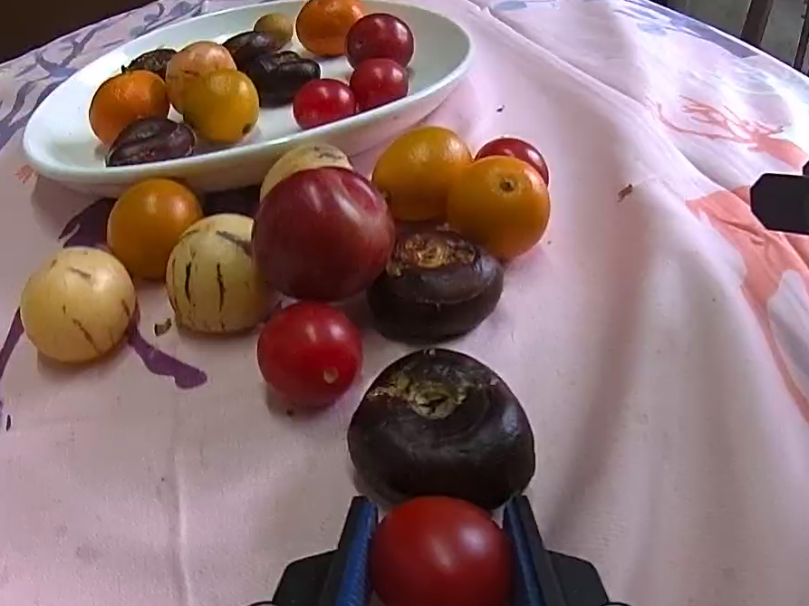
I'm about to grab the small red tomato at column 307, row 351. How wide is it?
Approx. 2.8cm.
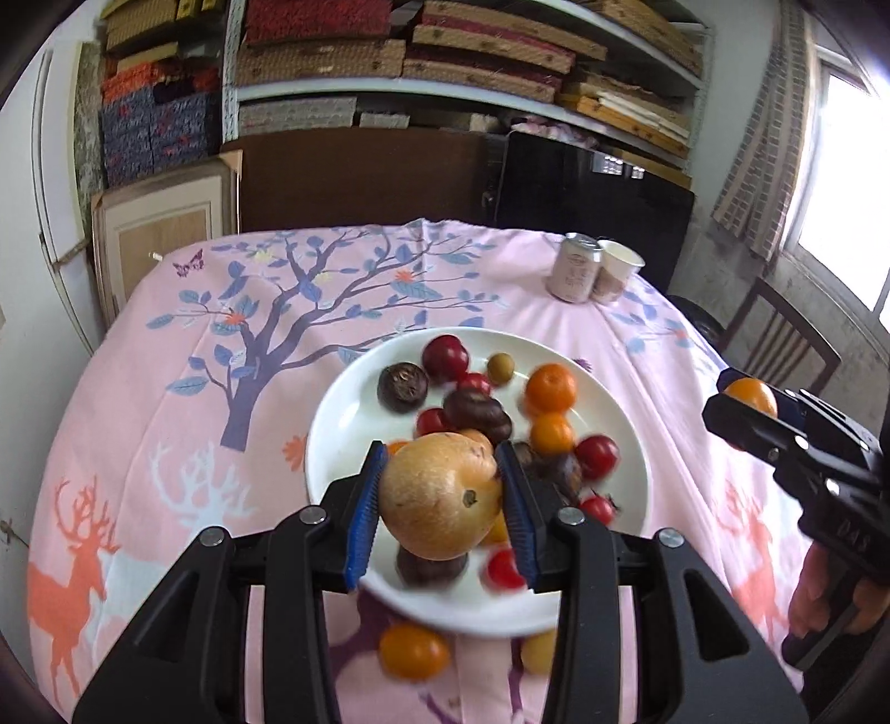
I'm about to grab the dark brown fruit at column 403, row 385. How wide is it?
Approx. 4.0cm.
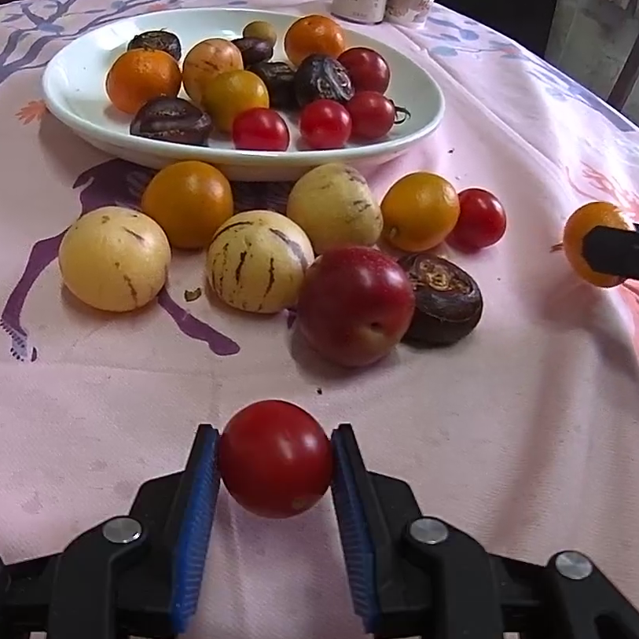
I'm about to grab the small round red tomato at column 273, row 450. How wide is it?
Approx. 2.7cm.
